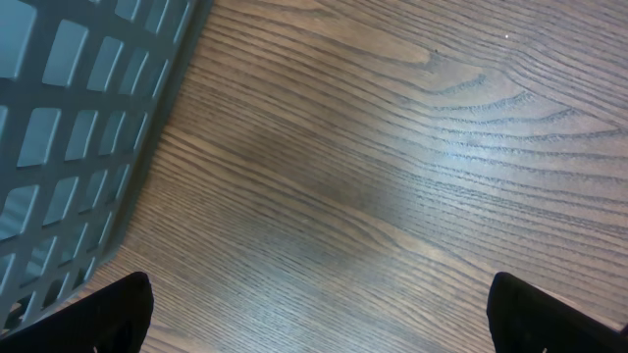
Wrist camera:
(1) from the fingertips, is the grey plastic basket seen at (96, 53) under 0.3 metres away
Reply YES or NO.
Solution: YES
